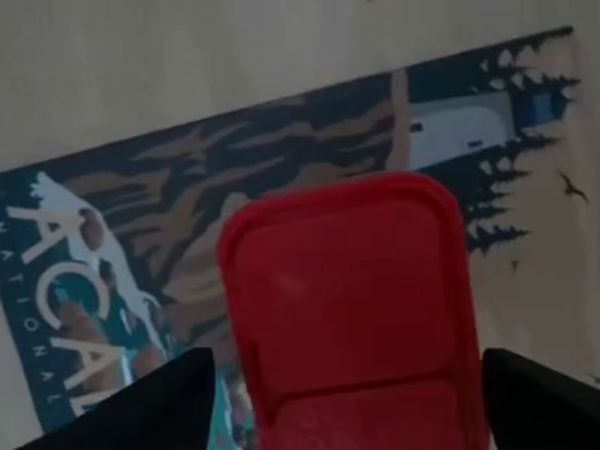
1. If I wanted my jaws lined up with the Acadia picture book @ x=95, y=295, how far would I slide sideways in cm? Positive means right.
-8.8
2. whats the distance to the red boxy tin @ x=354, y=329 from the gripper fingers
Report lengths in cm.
1.3
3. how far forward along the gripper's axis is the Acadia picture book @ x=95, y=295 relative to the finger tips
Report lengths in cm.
8.1
